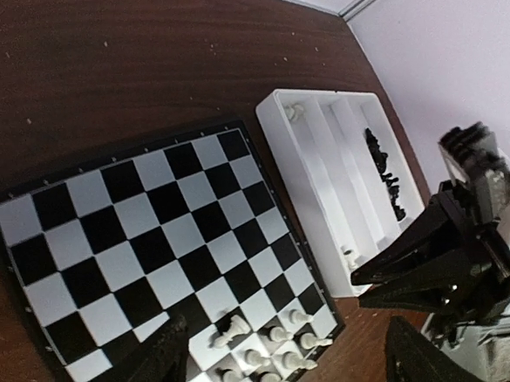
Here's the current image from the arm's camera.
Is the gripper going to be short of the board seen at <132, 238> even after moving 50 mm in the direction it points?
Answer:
Yes.
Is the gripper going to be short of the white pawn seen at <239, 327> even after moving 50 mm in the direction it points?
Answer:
Yes.
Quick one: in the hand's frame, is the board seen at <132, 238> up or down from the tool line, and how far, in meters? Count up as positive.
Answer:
-0.043
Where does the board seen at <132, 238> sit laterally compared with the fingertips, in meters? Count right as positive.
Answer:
-0.125
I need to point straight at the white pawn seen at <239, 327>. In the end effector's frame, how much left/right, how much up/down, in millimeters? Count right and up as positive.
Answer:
-44, -133
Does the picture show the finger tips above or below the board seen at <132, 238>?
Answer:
Below.
